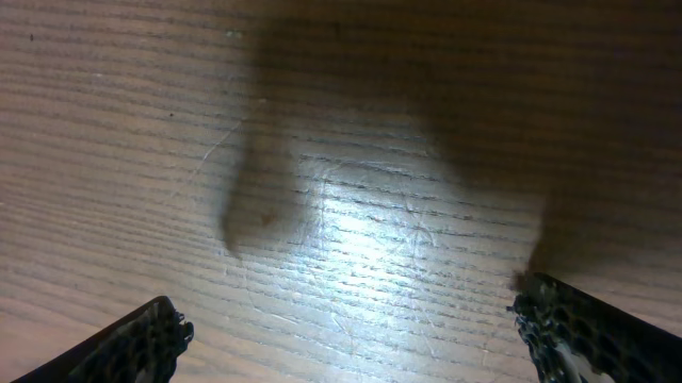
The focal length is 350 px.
Prompt: Tell me the distance from the camera to the spot at pixel x=64, y=318.
1: 2.3 inches
2: 3.7 inches
3: 5.8 inches
Response: 3

Prompt: Tell me the distance from the camera to the spot at pixel x=361, y=318.
1: 8.3 inches
2: 4.5 inches
Response: 2

Prompt: Estimate the distance between the camera and the spot at pixel x=261, y=67.
1: 5.2 inches
2: 3.4 inches
3: 12.2 inches
4: 8.0 inches
Response: 2

